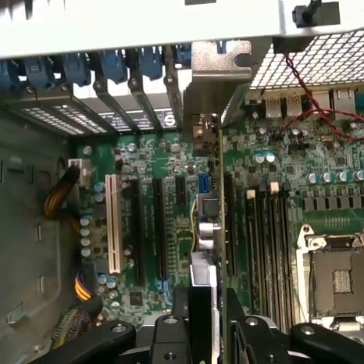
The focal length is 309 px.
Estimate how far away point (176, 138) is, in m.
0.28
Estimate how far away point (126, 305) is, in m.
0.28
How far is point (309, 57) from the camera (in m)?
0.19
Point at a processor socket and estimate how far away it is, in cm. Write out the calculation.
Location: (343, 278)
Opposite edges: (344, 233), (344, 327)
Apparent size = 327 − 233 = 94 px
Real size ≈ 8.0 cm
Distance = focal length × real size ÷ apparent size = 309 × 8.0 ÷ 94 = 26.3 cm
